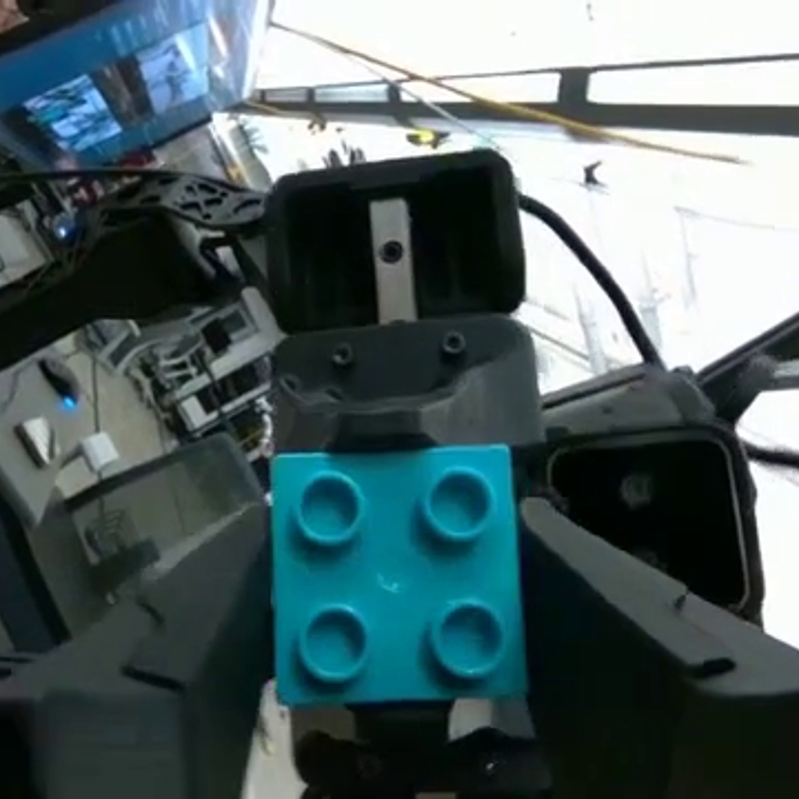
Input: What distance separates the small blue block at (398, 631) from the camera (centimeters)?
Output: Approximately 9.0 cm.
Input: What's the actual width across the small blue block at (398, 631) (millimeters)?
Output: 31 mm wide.
